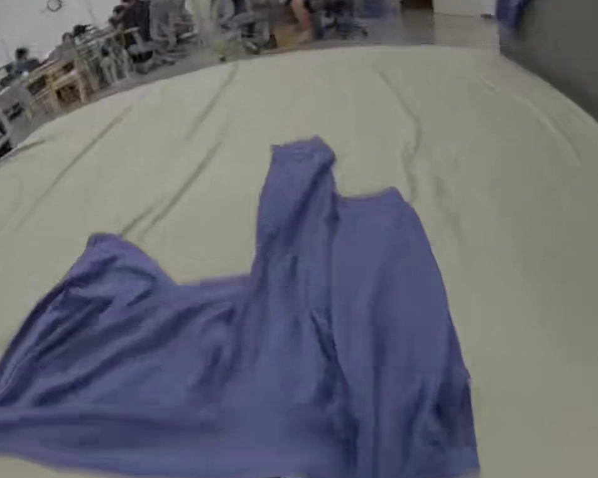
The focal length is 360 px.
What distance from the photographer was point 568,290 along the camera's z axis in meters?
0.306

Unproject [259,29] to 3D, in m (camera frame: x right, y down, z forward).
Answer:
(-0.398, -2.409, 3.680)

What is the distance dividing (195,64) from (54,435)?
14.780ft

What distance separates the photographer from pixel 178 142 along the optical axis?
707 millimetres

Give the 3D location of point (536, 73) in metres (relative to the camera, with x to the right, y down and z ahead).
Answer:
(0.700, -0.543, 0.874)

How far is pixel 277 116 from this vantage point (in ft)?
2.327

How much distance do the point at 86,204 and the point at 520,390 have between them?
0.700 meters

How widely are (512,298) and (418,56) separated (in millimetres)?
986

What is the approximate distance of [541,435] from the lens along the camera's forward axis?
0.205 metres

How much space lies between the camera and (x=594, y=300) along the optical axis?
0.291m

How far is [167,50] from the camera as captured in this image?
433.1 cm

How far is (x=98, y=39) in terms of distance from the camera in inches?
162.20

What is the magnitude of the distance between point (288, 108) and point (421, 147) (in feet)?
1.030

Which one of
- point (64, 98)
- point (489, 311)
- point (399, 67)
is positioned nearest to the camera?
point (489, 311)

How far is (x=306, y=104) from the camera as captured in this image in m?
0.744

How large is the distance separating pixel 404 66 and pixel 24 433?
1115 millimetres

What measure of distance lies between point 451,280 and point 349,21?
459.6cm

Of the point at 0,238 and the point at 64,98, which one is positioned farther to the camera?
the point at 64,98

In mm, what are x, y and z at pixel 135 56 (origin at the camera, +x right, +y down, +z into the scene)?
(-2165, -2664, 4326)

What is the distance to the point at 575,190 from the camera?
0.434 meters

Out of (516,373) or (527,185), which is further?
(527,185)

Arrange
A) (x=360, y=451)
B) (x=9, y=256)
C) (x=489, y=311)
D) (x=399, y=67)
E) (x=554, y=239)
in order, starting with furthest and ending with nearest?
(x=399, y=67)
(x=9, y=256)
(x=554, y=239)
(x=489, y=311)
(x=360, y=451)

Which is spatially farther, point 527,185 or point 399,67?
point 399,67
